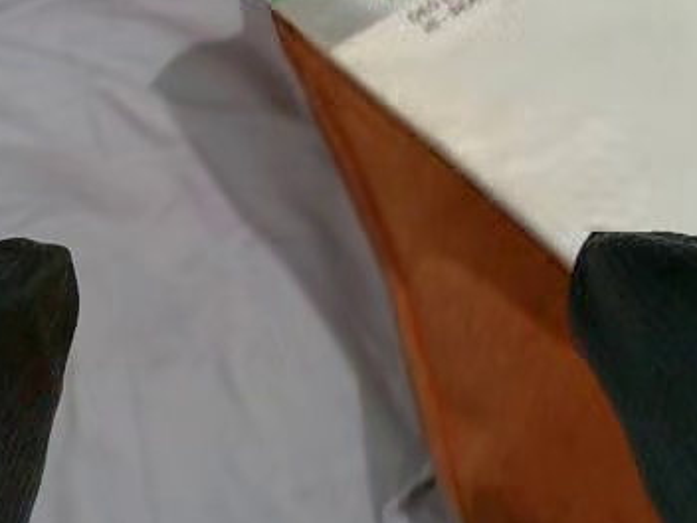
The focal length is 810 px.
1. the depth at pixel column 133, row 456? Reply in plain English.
About 28.6cm.
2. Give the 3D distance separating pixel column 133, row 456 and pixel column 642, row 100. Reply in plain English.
Straight line: 20.5cm.
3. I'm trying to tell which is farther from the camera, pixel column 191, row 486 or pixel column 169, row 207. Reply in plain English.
Pixel column 169, row 207 is further away.
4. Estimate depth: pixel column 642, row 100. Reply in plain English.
I'd estimate 19.6cm.
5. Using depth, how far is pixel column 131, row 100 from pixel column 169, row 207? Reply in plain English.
It comes to 6.7cm.
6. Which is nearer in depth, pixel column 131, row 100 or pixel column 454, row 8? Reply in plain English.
pixel column 454, row 8
